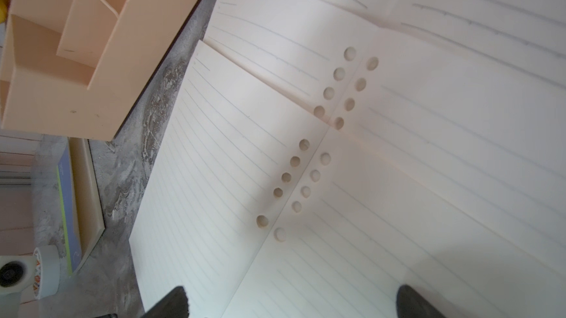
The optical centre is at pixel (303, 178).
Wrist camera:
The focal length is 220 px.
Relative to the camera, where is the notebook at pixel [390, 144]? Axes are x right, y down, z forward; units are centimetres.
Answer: (4.6, -1.4, 10.6)
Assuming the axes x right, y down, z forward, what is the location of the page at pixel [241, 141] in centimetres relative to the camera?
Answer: (-3.5, -2.1, 14.3)
